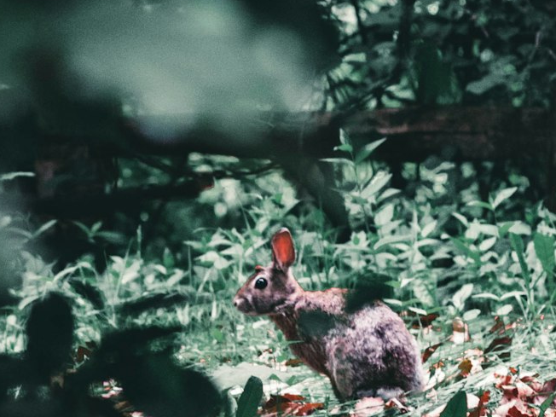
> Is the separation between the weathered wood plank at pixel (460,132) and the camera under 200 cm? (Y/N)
N
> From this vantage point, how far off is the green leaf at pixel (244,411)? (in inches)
78.4 in
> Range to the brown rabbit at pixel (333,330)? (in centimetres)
246.4 cm
